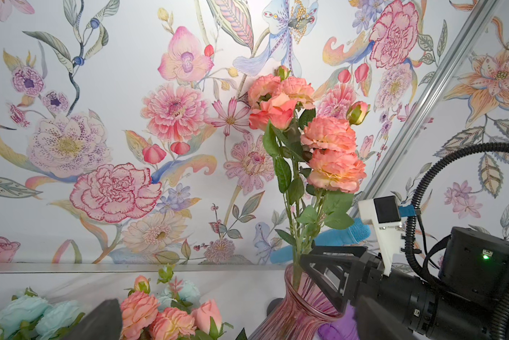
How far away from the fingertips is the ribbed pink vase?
34 centimetres
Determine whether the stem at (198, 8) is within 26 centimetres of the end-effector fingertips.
No
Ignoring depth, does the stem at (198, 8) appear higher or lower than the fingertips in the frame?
Higher
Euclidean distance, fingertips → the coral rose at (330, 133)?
27 centimetres
